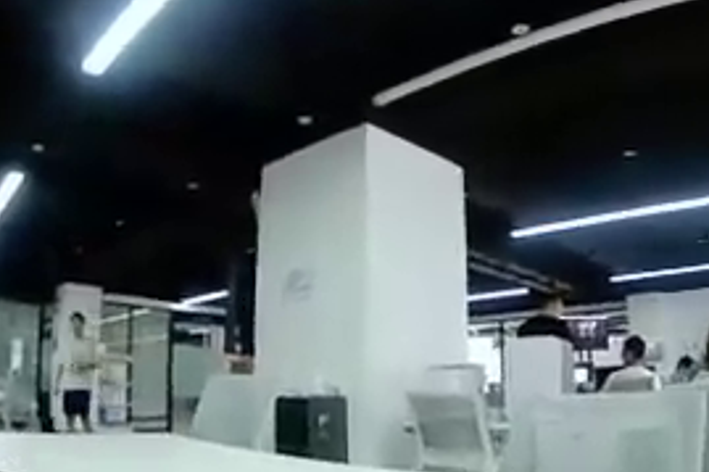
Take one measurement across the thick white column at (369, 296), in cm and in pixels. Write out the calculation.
True span ≈ 139.4 cm
Edge pixels: (256, 296), (465, 296)
Span in the image = 465 - 256 = 209 px
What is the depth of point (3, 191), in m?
4.158
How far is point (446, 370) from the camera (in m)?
2.866
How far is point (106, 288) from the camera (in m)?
5.652
